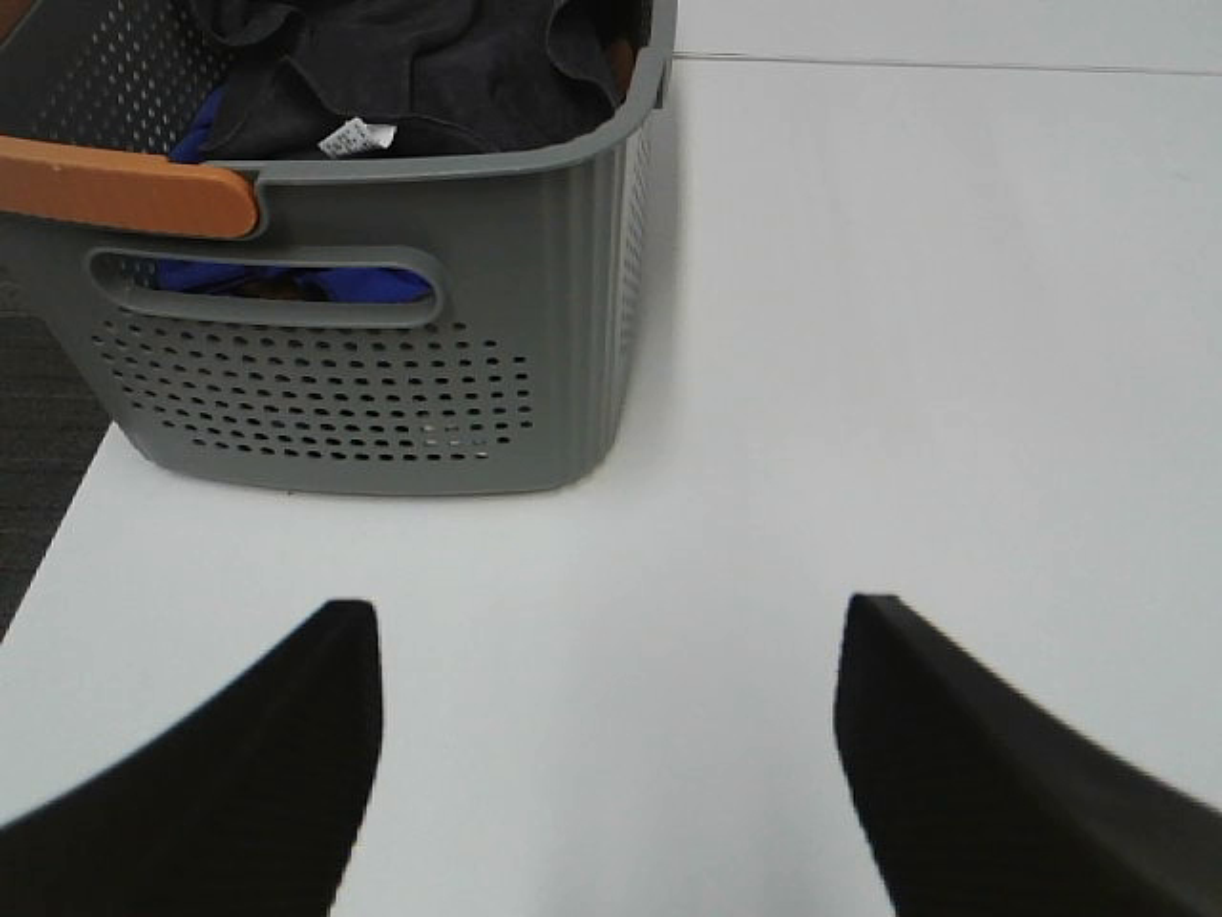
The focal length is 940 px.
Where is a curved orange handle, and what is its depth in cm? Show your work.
Pixel: (125, 191)
Edge pixels: (123, 230), (132, 154)
Apparent size = √((132 - 123)² + (230 - 154)²) = 77 px
Physical size ≈ 2.5 cm
Distance = focal length × physical size / apparent size = 940 × 2.5 / 77 = 30.5 cm
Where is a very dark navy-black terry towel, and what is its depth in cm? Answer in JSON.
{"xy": [438, 77], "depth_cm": 50.8}
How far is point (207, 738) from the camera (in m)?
0.08
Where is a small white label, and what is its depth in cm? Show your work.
Pixel: (354, 136)
Edge pixels: (319, 143), (396, 128)
Apparent size = √((396 - 319)² + (143 - 128)²) = 78 px
Physical size ≈ 3.8 cm
Distance = focal length × physical size / apparent size = 940 × 3.8 / 78 = 45.8 cm
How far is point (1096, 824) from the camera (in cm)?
7.1
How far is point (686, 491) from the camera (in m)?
0.44
